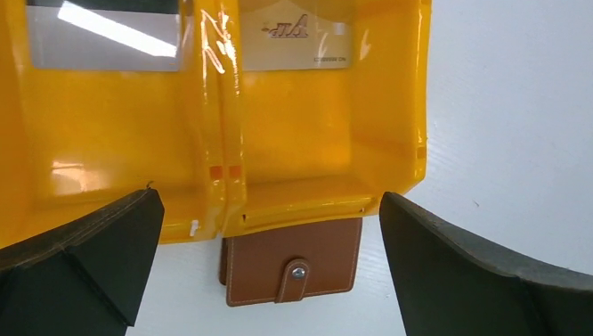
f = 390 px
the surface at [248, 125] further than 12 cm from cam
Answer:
yes
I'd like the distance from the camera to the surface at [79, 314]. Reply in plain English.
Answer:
9.0 cm from the camera.
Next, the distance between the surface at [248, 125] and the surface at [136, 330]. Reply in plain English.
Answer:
Close to 17.0 cm.
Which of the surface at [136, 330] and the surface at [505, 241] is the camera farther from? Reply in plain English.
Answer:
The surface at [505, 241] is more distant.
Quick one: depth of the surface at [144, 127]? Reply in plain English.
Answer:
Roughly 24.8 cm from the viewpoint.
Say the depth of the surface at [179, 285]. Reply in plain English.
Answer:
The depth is 28.3 cm.
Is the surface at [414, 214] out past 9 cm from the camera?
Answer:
yes
